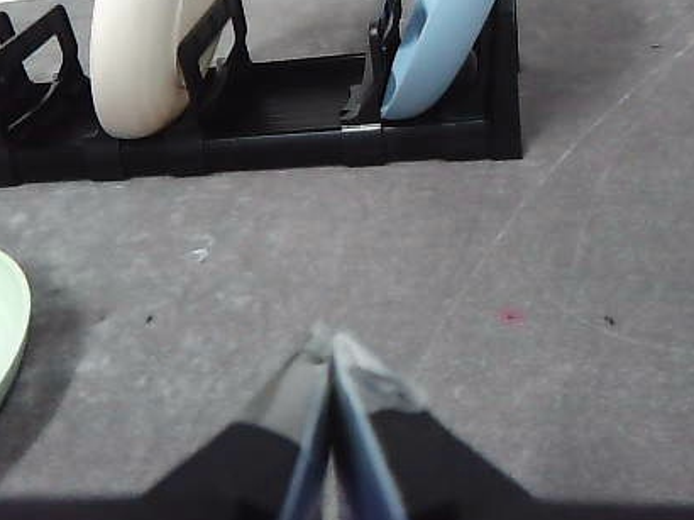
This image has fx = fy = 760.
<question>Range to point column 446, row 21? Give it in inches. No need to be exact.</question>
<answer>13 inches.</answer>
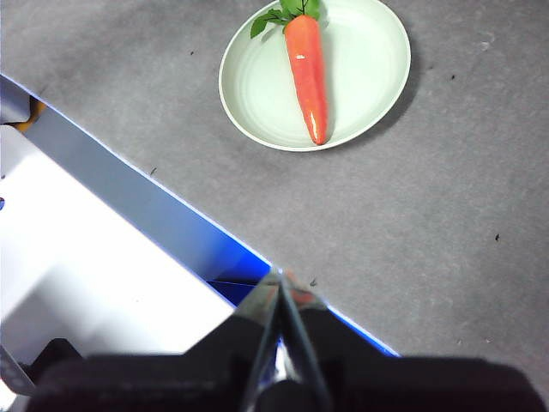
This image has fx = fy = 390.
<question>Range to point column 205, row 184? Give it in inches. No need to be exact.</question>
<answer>16 inches.</answer>
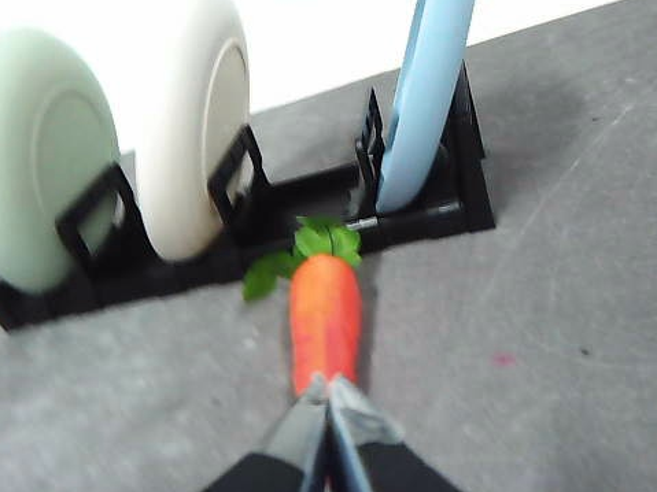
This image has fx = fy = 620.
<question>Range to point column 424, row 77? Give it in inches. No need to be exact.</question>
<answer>13 inches.</answer>
